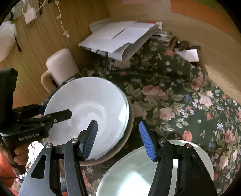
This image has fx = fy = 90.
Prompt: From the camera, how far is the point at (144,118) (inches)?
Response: 7.3

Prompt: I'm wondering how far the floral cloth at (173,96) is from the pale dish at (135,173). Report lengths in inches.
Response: 7.4

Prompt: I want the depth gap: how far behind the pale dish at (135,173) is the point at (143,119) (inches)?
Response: 2.9

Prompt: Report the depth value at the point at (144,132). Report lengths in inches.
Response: 3.7

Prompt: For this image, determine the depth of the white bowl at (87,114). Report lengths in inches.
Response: 7.1

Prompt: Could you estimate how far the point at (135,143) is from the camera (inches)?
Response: 6.0

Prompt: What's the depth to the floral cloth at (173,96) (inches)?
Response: 7.9

